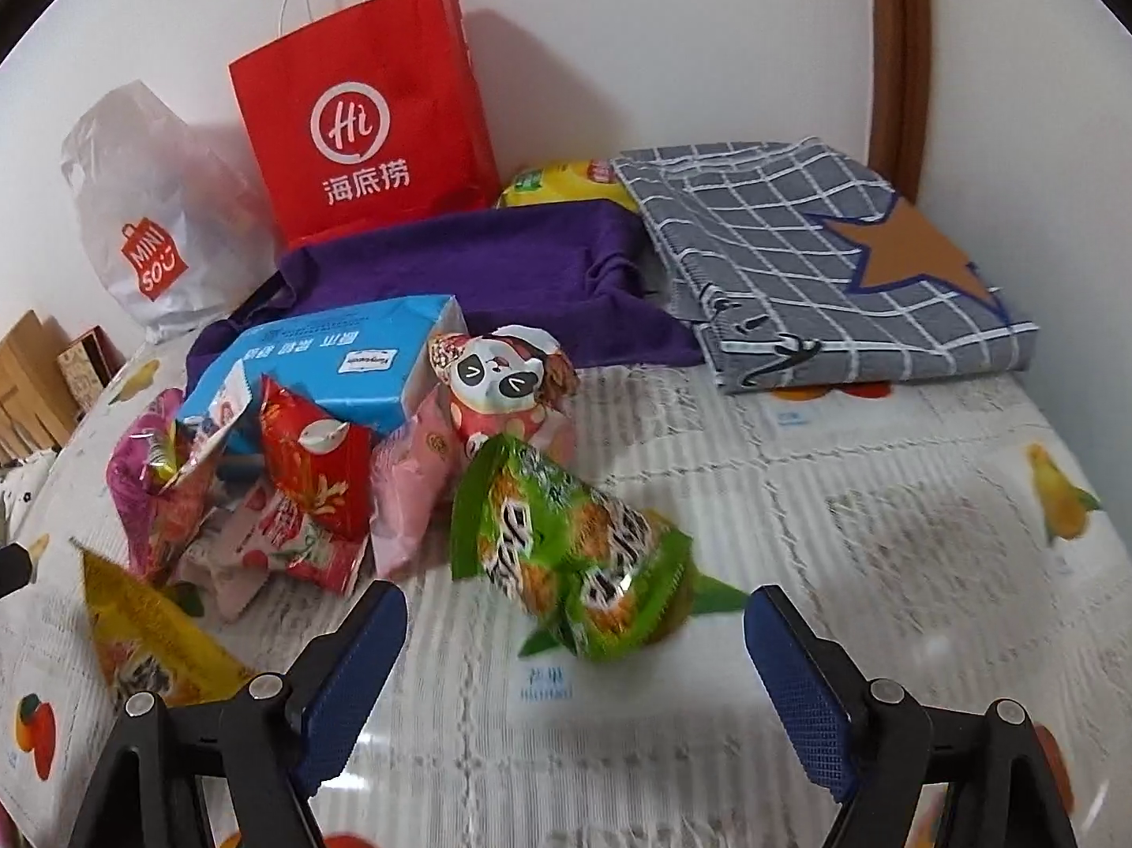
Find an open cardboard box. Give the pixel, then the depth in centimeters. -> I don't see any open cardboard box in this image.
Locate the red paper bag and estimate the distance from the camera (centimeters). -> <364, 111>, 32.5 centimeters
